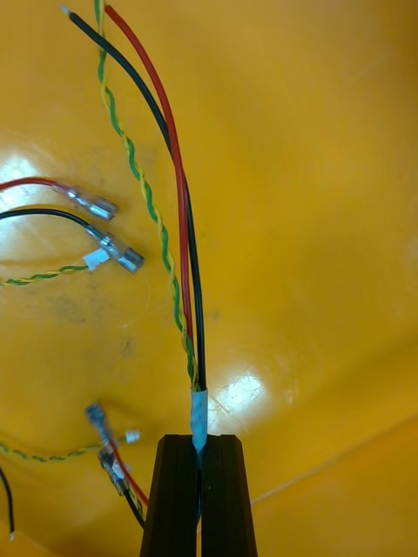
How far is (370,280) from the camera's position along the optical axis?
0.419 ft

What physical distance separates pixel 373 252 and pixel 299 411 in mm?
76

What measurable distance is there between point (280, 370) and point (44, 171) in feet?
0.385

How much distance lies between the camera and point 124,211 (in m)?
0.120

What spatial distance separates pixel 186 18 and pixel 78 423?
0.535 ft

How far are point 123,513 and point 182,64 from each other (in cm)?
21.2

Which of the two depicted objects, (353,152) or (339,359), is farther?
(339,359)

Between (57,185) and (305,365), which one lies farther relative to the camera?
(305,365)

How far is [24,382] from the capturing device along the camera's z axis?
150 mm

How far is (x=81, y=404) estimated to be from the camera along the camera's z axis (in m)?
0.154

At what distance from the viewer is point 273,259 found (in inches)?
4.94

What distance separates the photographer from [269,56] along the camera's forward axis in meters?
0.101

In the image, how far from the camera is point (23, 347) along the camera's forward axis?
0.143 meters

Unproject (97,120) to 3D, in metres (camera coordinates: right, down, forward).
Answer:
(-0.033, -0.050, 0.109)

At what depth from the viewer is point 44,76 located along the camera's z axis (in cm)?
10.4

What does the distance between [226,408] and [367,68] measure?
0.136m

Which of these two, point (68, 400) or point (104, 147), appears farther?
point (68, 400)

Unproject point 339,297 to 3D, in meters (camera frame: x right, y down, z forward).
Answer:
(0.052, 0.007, 0.131)

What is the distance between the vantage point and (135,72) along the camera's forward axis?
10.3 centimetres

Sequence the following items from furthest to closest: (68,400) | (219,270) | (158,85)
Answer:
(68,400)
(219,270)
(158,85)

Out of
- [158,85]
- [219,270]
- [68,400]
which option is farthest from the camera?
[68,400]

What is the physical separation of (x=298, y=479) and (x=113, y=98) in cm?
18.2

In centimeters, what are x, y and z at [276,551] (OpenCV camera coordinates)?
(3.4, 12.5, 15.5)
